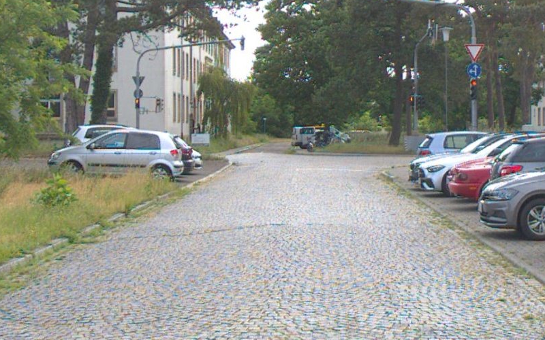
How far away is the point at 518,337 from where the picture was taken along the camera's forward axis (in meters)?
8.57

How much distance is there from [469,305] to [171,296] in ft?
8.99

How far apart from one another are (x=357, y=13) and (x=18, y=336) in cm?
6527

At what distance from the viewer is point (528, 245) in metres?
15.3

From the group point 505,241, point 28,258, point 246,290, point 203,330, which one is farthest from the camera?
point 505,241

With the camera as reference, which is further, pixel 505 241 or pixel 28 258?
pixel 505 241

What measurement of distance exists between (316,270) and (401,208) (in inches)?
401

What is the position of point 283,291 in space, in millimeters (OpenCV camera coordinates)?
(101, 1098, 10464)

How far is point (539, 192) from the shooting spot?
1622 centimetres

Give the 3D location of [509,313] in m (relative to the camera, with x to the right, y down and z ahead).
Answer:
(2.06, 1.19, 9.53)

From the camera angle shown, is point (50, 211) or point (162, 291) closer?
point (162, 291)

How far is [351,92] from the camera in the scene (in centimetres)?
7671

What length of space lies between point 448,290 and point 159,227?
8.32 metres

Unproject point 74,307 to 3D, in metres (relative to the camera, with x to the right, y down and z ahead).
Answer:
(-1.76, 1.17, 9.96)

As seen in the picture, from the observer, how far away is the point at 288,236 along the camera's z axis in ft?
51.7

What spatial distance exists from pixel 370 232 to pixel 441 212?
484 cm

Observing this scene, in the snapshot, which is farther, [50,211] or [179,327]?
[50,211]

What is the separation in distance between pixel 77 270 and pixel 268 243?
3092 mm

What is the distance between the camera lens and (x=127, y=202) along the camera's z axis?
2100 centimetres

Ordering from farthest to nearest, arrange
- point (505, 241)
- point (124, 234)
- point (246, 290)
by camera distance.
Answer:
point (124, 234) > point (505, 241) > point (246, 290)

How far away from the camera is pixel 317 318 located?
29.7 feet

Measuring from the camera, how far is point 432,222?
19056 millimetres

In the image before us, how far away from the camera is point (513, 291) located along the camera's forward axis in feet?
36.0
